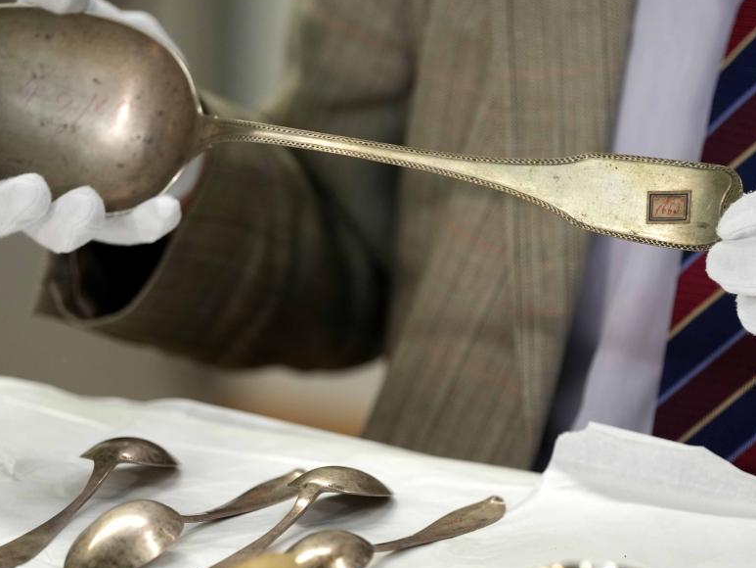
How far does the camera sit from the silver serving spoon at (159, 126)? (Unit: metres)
It's about 0.808 metres away.
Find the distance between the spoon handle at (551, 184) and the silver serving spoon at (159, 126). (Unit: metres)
It comes to 0.179 metres.
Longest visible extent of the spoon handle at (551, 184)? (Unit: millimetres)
I'd say 202 millimetres.
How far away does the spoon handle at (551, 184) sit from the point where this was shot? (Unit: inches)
About 29.0 inches from the camera.
